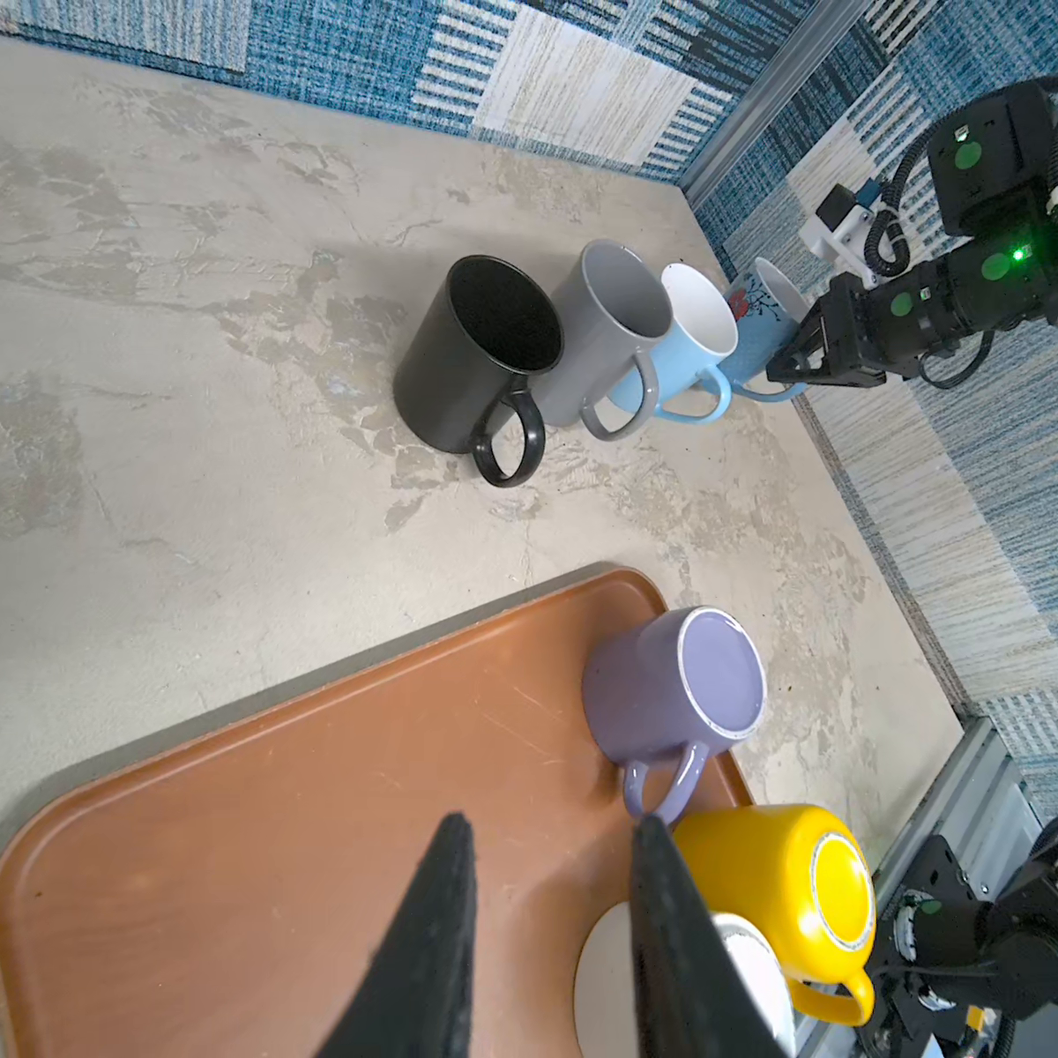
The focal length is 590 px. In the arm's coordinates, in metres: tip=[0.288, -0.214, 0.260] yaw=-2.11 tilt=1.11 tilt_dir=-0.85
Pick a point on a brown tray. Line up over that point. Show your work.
Brown tray: at (191, 901)
Where the gripper would land: (287, 892)
Gap right in the picture ≈ -0.037 m
Gap up in the picture ≈ -0.003 m
Picture right, in the arm's axes = (cos(yaw), sin(yaw)) = (cos(-2.11), sin(-2.11)) = (-0.513, -0.858)
Picture up, in the arm's axes = (-sin(yaw), cos(yaw)) = (0.858, -0.513)
Move = gap right × picture right + gap up × picture up = -0.037 × (-0.513, -0.858) + (-0.003) × (0.858, -0.513) = (0.016, 0.033) m
Goal = tip + move = (0.288, -0.214) + (0.016, 0.033) = (0.304, -0.181) m
Length of the move = √(0.016² + 0.033²) = 0.037 m
Lined up before the move (within 0.02 m)? 0.037 ≥ 0.02, so no
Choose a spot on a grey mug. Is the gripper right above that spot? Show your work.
Grey mug: at (621, 280)
Where the gripper would land: (287, 892)
Gap right in the picture ≈ 0.130 m
Gap up in the picture ≈ 0.362 m
Picture right, in the arm's axes = (cos(yaw), sin(yaw)) = (cos(-2.11), sin(-2.11)) = (-0.513, -0.858)
Picture up, in the arm's axes = (-sin(yaw), cos(yaw)) = (0.858, -0.513)
Move = gap right × picture right + gap up × picture up = 0.130 × (-0.513, -0.858) + 0.362 × (0.858, -0.513) = (0.244, -0.297) m
Goal = tip + move = (0.288, -0.214) + (0.244, -0.297) = (0.532, -0.511) m
Length of the move = √(0.244² + (-0.297)²) = 0.384 m
Lined up (within 0.02 m)? 0.384 ≥ 0.02, so no
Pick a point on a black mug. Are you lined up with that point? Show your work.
Black mug: at (439, 402)
Where the gripper would land: (287, 892)
Gap right in the picture ≈ 0.025 m
Gap up in the picture ≈ 0.247 m
Picture right, in the arm's axes = (cos(yaw), sin(yaw)) = (cos(-2.11), sin(-2.11)) = (-0.513, -0.858)
Picture up, in the arm's axes = (-sin(yaw), cos(yaw)) = (0.858, -0.513)
Move = gap right × picture right + gap up × picture up = 0.025 × (-0.513, -0.858) + 0.247 × (0.858, -0.513) = (0.199, -0.148) m
Goal = tip + move = (0.288, -0.214) + (0.199, -0.148) = (0.487, -0.362) m
Length of the move = √(0.199² + (-0.148)²) = 0.248 m
Lined up (within 0.02 m)? 0.248 ≥ 0.02, so no
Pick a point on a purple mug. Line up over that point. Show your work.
Purple mug: at (674, 681)
Where the gripper would land: (287, 892)
Gap right in the picture ≈ 0.167 m
Gap up in the picture ≈ 0.094 m
Picture right, in the arm's axes = (cos(yaw), sin(yaw)) = (cos(-2.11), sin(-2.11)) = (-0.513, -0.858)
Picture up, in the arm's axes = (-sin(yaw), cos(yaw)) = (0.858, -0.513)
Move = gap right × picture right + gap up × picture up = 0.167 × (-0.513, -0.858) + 0.094 × (0.858, -0.513) = (-0.005, -0.192) m
Goal = tip + move = (0.288, -0.214) + (-0.005, -0.192) = (0.283, -0.406) m
Length of the move = √((-0.005)² + (-0.192)²) = 0.192 m
Lined up before the move (within 0.02 m)? 0.192 ≥ 0.02, so no
